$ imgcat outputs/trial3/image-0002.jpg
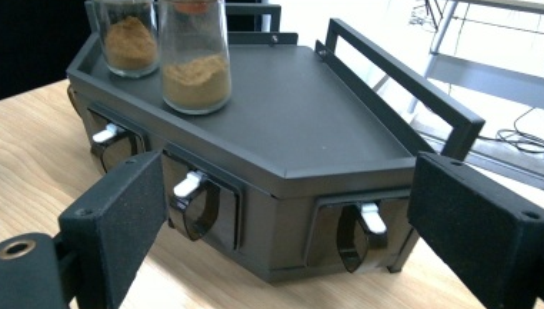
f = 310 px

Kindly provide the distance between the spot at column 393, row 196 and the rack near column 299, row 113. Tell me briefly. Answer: ~107 mm
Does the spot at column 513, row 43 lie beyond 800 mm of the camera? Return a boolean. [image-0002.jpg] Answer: True
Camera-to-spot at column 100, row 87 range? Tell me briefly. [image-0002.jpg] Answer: Close to 242 mm.
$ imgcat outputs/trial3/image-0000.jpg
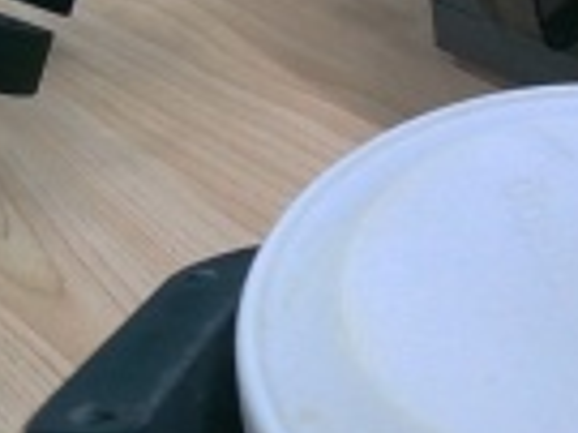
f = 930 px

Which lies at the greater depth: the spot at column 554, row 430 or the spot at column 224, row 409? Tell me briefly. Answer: I think the spot at column 224, row 409.
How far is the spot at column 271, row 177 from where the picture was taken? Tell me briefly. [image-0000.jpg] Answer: Its depth is about 284 mm.
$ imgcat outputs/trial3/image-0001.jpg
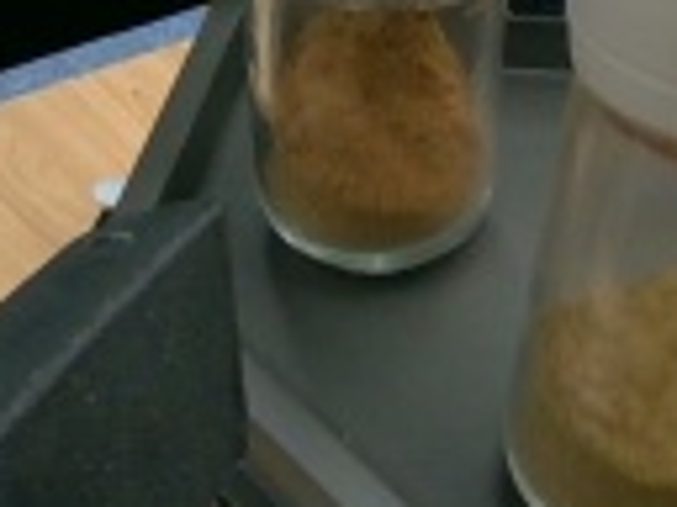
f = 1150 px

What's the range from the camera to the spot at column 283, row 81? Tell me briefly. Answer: The spot at column 283, row 81 sits about 237 mm away.
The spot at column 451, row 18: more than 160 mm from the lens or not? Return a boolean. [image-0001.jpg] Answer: True
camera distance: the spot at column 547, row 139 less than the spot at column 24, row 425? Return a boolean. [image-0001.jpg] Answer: False
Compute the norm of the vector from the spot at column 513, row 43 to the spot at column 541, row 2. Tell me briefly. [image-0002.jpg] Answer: Approximately 819 mm.
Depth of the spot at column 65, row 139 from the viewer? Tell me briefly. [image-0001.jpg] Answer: Somewhere near 510 mm.
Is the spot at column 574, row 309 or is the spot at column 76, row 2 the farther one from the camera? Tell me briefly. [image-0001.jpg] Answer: Probably the spot at column 76, row 2.
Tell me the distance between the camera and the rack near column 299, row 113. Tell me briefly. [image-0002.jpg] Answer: Depth: 270 mm.
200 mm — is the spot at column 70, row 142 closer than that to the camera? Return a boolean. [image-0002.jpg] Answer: False
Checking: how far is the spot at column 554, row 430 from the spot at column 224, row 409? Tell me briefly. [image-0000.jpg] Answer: Somewhere around 32 mm.
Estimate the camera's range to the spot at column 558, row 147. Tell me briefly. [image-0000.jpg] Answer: 78 mm or so.
